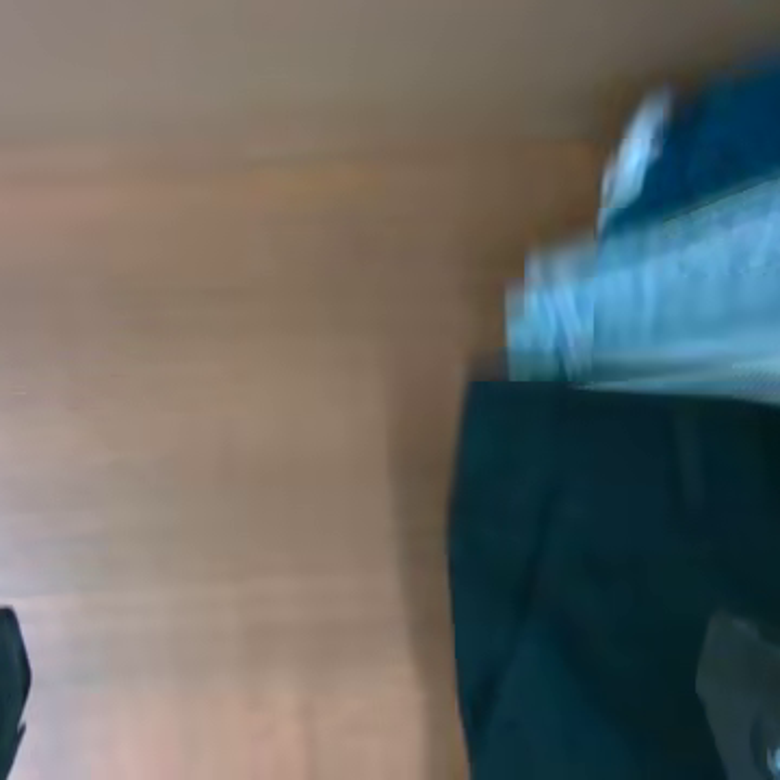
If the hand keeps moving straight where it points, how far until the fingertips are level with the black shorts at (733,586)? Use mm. roughly 151 millimetres
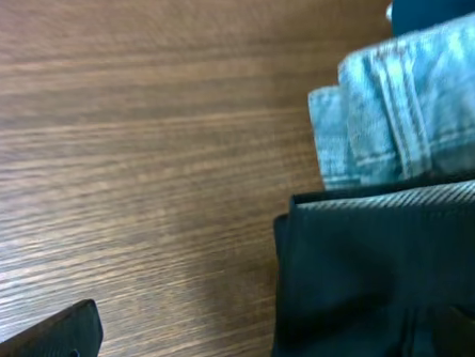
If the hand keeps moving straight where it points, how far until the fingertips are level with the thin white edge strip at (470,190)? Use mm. roughly 39 millimetres
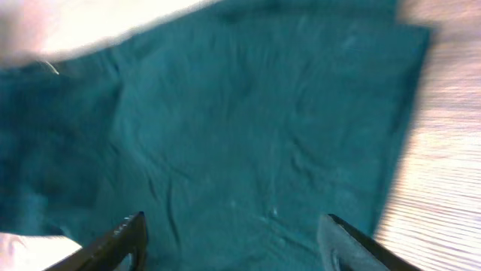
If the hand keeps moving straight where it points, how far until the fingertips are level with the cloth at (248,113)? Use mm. roughly 131 millimetres
